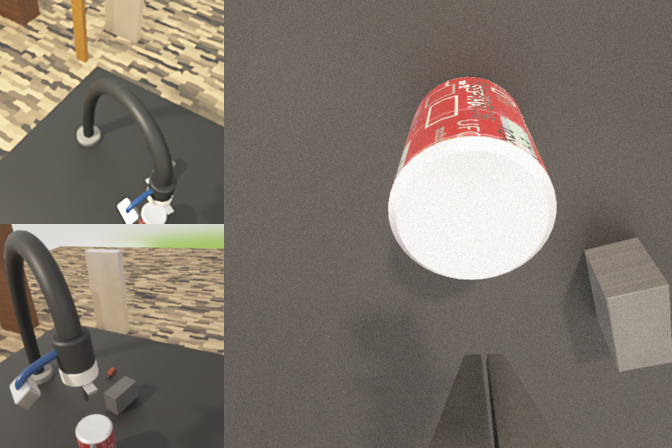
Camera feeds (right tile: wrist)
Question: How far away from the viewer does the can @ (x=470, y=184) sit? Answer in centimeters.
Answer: 15.5

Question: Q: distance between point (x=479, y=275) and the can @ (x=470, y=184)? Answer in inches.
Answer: 1.9

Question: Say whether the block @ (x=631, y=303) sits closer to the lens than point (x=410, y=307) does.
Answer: yes

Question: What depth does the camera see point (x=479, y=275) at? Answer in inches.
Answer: 7.1

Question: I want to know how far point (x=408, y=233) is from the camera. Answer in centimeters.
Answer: 16.9

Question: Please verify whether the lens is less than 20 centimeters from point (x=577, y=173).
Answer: no

